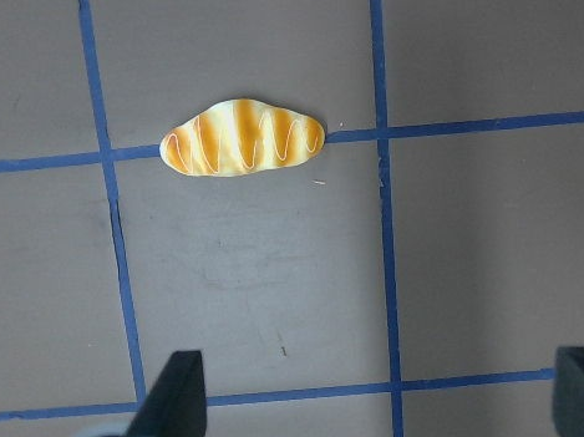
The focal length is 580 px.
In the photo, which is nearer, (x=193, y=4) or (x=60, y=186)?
(x=193, y=4)

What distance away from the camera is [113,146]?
514 mm

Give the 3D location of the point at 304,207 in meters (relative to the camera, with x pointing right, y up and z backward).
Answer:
(0.011, 0.010, -0.516)

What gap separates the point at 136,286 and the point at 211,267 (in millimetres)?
70

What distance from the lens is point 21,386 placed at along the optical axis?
0.565 metres

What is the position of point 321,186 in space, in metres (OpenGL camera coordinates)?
(0.026, 0.028, -0.511)

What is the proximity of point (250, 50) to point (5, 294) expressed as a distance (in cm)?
31.1

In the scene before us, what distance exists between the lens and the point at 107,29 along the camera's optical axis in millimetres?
495

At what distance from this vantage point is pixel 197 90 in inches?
19.70

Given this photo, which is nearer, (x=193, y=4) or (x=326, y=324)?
(x=193, y=4)

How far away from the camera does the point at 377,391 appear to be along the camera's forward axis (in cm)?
54.7

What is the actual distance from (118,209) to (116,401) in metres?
0.184

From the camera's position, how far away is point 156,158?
514 mm

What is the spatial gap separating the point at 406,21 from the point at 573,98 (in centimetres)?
15.8

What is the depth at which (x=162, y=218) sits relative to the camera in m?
0.525

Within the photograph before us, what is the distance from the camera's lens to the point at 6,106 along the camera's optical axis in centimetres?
51.3

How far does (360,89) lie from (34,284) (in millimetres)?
339

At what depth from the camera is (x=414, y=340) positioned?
53.5cm

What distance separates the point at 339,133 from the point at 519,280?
212 millimetres

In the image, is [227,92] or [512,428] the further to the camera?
[512,428]

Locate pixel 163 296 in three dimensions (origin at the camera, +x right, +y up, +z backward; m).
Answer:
(-0.116, -0.071, -0.540)
